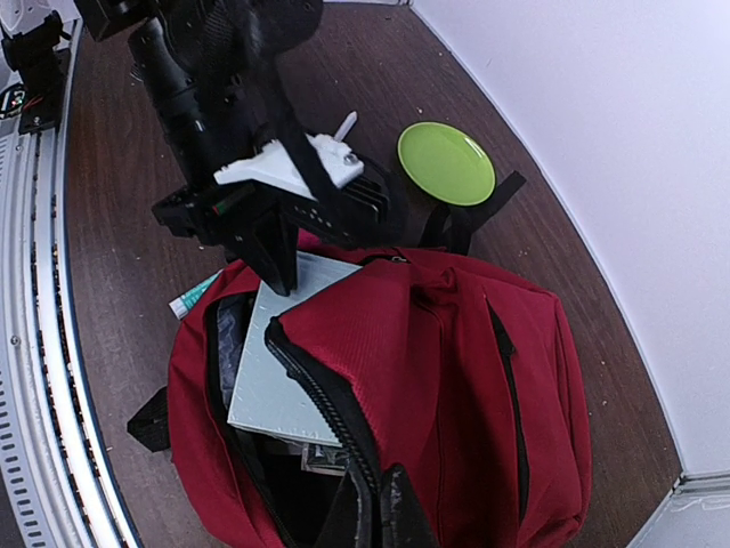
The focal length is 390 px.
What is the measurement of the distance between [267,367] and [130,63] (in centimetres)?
54.6

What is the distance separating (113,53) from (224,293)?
502 mm

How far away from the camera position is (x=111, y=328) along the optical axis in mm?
326

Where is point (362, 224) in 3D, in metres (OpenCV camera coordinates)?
(-0.004, -0.021, 0.176)

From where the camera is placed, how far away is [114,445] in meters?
0.283

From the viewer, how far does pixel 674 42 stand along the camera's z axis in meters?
0.351

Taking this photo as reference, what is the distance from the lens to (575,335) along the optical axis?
48.5cm

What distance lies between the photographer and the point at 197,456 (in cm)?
23.6

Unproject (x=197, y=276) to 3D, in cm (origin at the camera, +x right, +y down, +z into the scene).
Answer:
(-18.0, 0.6, 37.6)

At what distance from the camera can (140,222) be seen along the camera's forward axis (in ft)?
1.249

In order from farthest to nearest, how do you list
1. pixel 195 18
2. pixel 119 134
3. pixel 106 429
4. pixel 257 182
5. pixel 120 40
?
pixel 120 40, pixel 119 134, pixel 106 429, pixel 257 182, pixel 195 18

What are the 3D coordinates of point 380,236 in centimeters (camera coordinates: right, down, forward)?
(0.5, -1.7, 18.6)

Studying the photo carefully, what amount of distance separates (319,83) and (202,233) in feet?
1.449

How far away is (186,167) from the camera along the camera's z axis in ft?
0.678

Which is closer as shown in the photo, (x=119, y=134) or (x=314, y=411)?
(x=314, y=411)

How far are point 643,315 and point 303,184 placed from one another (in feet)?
1.954

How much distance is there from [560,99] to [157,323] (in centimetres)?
66.6

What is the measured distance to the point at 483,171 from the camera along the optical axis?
1.786ft

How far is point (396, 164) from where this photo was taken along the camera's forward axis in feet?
1.699

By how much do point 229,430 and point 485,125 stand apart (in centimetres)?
60.5

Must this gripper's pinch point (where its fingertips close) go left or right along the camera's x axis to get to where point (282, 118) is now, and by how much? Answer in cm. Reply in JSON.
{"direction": "left", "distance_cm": 3.8}

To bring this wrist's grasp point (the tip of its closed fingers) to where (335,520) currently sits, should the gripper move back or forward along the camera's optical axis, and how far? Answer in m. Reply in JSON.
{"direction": "back", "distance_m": 0.027}

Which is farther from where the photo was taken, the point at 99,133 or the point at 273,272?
the point at 99,133

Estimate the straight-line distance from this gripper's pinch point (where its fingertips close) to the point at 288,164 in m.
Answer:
0.150

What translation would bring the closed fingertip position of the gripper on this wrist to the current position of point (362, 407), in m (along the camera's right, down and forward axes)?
(-0.004, -0.020, 0.003)

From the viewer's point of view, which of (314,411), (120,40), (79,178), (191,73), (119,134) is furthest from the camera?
(120,40)

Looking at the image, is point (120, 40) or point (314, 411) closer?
point (314, 411)
